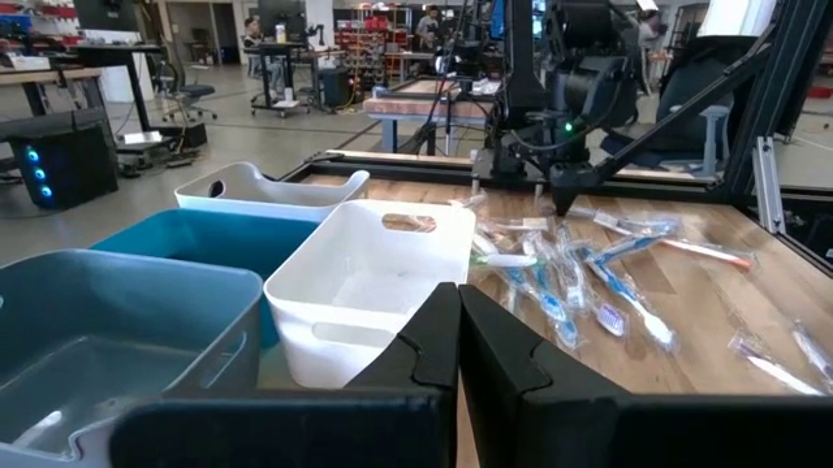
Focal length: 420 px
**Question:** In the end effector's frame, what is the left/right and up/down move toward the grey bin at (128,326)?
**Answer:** left by 10.0 in and down by 5.3 in

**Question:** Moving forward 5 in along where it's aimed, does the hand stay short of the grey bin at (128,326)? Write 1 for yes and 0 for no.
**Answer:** 1

